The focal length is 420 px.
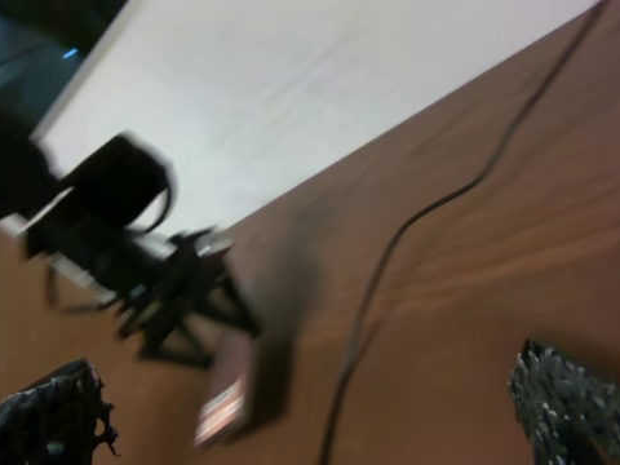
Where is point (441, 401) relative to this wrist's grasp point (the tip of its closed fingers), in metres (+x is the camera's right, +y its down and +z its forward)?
(0.087, 0.072, 0.173)

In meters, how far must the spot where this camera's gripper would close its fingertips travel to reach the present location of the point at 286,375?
0.31

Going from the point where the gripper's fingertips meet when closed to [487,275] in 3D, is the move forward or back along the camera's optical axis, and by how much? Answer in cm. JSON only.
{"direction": "forward", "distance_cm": 21.6}

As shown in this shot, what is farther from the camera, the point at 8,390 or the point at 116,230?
the point at 8,390

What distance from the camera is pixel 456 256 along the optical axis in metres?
0.35

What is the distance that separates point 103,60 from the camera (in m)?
0.62

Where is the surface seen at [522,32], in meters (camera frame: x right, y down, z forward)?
(0.252, -0.237, 0.503)

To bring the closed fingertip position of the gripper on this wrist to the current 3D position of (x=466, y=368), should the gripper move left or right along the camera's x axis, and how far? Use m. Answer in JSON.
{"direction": "right", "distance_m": 0.104}

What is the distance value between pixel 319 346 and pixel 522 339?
6.98 inches

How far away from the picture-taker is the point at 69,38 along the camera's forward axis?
0.64m

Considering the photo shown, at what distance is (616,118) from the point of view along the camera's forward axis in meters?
0.33

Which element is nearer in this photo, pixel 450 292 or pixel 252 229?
pixel 450 292

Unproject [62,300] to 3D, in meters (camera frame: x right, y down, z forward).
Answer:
(-0.600, 0.165, 0.987)

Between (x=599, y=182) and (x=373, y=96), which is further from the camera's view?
(x=373, y=96)

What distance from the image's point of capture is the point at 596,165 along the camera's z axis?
0.31 metres

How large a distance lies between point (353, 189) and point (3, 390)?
2.730 feet

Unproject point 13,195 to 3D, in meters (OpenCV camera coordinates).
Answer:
(-0.226, -0.028, 0.308)

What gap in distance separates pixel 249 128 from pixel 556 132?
1.396ft

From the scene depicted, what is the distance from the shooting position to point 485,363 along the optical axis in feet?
0.87

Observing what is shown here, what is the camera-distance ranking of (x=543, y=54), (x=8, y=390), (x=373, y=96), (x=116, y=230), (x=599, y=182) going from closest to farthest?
(x=599, y=182)
(x=116, y=230)
(x=543, y=54)
(x=373, y=96)
(x=8, y=390)

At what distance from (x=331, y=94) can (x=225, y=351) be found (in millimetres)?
386

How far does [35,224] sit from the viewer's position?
32.9 centimetres

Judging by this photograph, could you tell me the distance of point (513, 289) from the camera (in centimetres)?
28.8

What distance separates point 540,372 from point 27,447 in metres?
0.10

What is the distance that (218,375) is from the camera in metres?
0.36

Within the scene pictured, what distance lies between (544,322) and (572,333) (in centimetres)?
1.8

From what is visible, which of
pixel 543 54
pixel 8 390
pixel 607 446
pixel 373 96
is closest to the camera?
pixel 607 446
